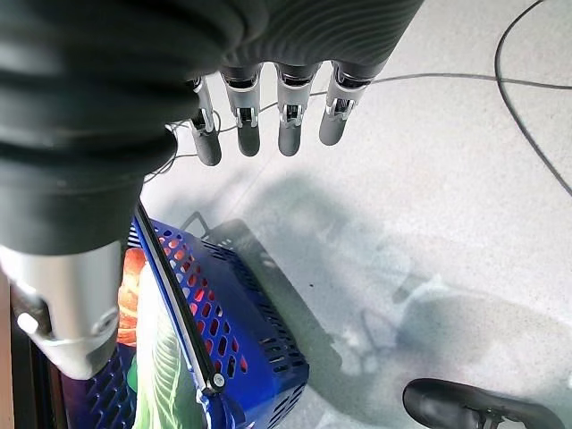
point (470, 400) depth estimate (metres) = 0.437
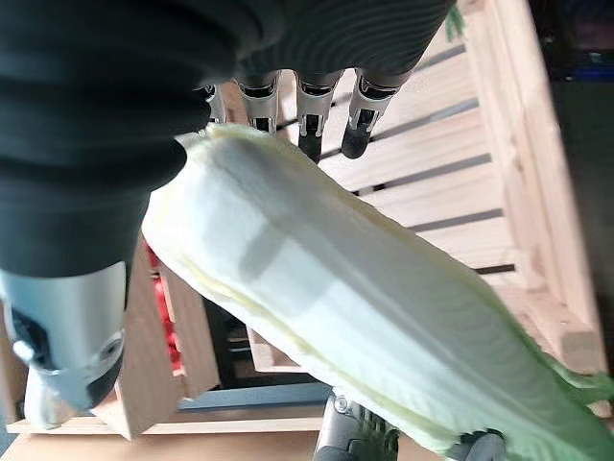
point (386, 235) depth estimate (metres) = 0.106
